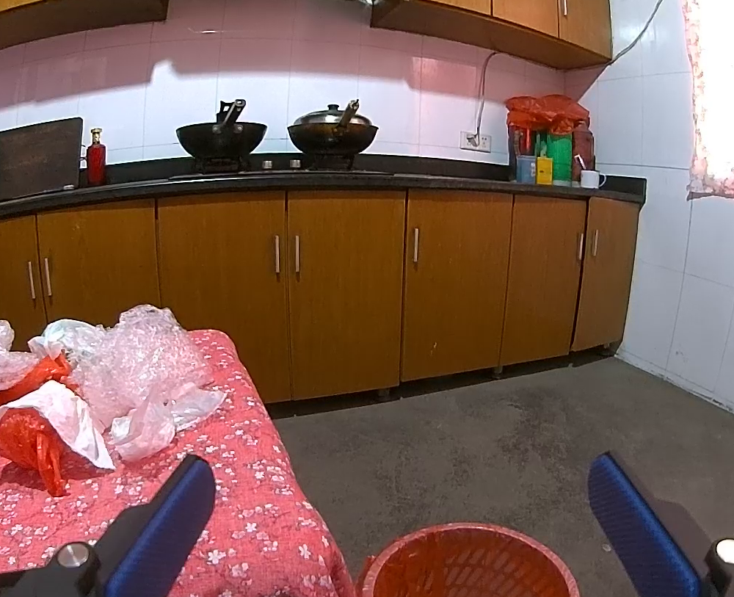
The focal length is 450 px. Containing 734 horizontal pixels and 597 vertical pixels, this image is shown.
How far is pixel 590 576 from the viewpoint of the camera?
72.7 cm

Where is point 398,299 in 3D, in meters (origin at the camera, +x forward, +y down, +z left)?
(1.465, 0.002, -0.103)

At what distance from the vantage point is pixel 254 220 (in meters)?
1.254

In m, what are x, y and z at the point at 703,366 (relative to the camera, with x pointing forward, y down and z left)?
(1.461, 0.253, -1.377)

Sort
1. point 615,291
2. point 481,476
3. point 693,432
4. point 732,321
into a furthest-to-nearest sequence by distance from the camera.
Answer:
point 615,291, point 732,321, point 693,432, point 481,476

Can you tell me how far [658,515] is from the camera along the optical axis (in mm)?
74

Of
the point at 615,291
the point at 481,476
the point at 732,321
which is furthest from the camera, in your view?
the point at 615,291

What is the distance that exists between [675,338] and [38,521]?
82.25 inches

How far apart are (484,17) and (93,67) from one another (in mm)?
1592

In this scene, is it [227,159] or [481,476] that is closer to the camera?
[481,476]

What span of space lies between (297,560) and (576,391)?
5.219ft

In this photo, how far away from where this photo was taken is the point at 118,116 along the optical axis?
149.9cm

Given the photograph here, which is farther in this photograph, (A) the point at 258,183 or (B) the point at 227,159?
(B) the point at 227,159

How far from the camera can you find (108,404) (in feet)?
1.364

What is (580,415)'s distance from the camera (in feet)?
4.631

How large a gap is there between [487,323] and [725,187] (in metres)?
1.131

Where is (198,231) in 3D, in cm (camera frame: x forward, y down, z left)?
(120.5, -19.3, 47.6)

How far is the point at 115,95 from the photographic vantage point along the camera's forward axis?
1.472 m

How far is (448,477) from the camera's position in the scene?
44.37 inches

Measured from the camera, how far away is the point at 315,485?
1100 mm

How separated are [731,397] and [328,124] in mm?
1840

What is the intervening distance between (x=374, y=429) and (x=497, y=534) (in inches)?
32.54
